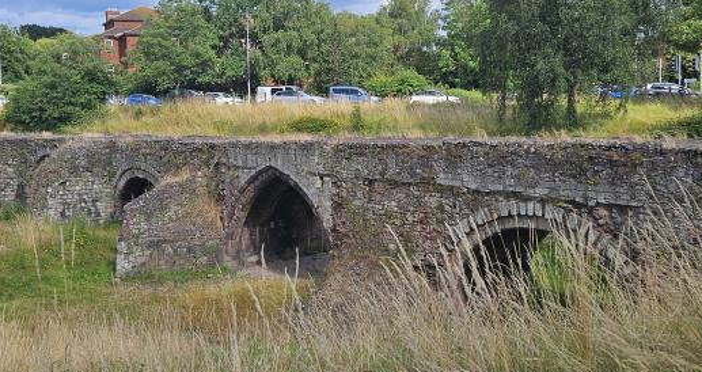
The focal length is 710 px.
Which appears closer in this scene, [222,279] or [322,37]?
[222,279]

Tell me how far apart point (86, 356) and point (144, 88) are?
35.1 meters

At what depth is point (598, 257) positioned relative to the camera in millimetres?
4196

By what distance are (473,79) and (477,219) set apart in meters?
34.3

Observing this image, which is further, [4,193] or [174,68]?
[174,68]

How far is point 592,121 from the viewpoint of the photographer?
54.1 ft

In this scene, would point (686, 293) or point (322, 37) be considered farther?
point (322, 37)

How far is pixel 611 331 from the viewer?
303cm

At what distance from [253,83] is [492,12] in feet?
81.1

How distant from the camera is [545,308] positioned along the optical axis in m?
3.65

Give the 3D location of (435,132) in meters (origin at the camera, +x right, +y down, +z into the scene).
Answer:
(2.07, -1.35, 17.81)

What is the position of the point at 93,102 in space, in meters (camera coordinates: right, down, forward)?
(-10.06, -3.24, 26.59)

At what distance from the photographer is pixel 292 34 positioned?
37.4m

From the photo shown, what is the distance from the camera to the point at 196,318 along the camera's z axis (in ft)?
36.4

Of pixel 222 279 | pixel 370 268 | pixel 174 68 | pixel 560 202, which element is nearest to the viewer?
pixel 560 202

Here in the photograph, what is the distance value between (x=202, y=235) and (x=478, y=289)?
11726 mm

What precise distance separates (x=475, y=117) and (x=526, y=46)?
149 inches

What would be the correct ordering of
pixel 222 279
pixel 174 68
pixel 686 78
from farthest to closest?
pixel 686 78 → pixel 174 68 → pixel 222 279

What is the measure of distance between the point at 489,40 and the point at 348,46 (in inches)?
983

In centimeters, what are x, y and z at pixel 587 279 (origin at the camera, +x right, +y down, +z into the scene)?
(120, 47, 378)

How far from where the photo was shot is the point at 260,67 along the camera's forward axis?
37.5m

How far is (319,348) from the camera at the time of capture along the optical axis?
146 inches

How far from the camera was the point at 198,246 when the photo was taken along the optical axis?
14940 mm
